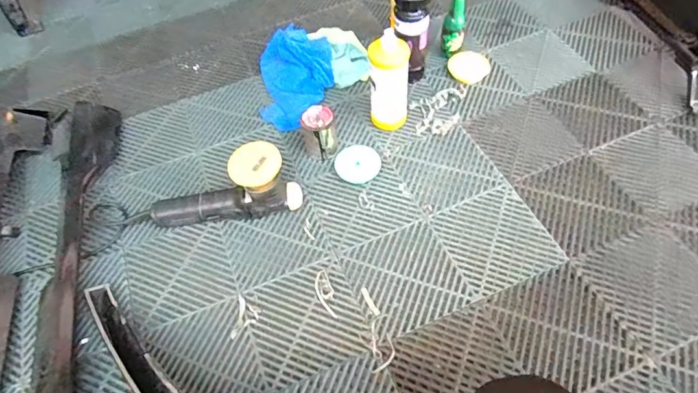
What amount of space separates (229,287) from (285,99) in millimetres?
493

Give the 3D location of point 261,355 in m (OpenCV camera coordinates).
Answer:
(-0.152, 0.275, 0.793)

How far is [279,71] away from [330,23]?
24.1cm

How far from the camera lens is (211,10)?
4.643ft

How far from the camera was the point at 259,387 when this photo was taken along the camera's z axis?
0.76 metres

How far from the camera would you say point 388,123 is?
1.06m

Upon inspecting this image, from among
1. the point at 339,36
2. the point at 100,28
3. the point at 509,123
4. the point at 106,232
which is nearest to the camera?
the point at 106,232

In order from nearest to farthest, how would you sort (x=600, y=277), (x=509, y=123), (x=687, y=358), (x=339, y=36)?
(x=687, y=358)
(x=600, y=277)
(x=509, y=123)
(x=339, y=36)

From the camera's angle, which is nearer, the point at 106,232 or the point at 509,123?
the point at 106,232

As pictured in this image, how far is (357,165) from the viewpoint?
3.243 feet

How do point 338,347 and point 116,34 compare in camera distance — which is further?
point 116,34

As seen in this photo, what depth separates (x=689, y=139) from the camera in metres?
0.98

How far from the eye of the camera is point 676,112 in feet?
3.33

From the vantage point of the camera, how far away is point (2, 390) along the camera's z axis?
0.78m

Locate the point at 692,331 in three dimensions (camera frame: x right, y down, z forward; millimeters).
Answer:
(570, 224, 761)

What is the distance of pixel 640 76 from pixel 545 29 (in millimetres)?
266

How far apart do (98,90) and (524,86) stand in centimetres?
111.4

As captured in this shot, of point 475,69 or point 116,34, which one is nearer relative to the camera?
point 475,69

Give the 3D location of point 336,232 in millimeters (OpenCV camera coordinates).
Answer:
(-26, 74, 924)

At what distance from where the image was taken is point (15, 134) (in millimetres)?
1067

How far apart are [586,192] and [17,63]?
1540mm

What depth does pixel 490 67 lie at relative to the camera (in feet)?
3.79

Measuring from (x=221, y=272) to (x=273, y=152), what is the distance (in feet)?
0.84
